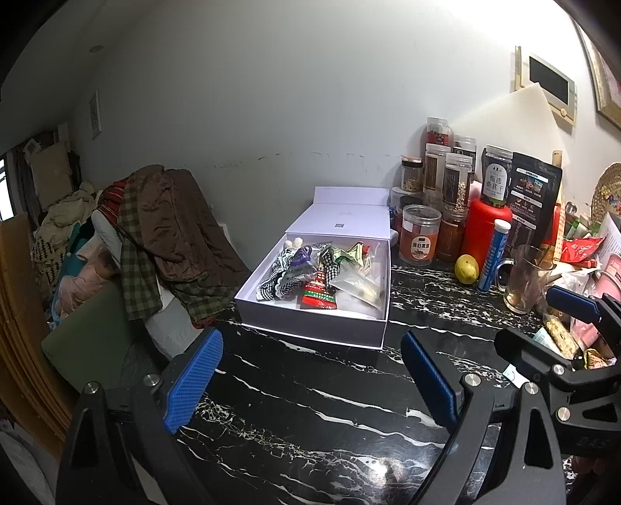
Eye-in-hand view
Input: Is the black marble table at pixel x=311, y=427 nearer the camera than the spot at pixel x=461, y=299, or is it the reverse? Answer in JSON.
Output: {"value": "black marble table at pixel x=311, y=427"}
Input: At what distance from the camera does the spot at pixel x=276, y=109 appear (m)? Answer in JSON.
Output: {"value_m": 0.630}
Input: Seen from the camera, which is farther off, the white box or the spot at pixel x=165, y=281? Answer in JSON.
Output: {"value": "spot at pixel x=165, y=281"}
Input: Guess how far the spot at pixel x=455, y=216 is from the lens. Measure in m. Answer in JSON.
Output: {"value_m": 0.424}
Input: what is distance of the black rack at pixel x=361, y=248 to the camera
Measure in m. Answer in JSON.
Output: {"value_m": null}
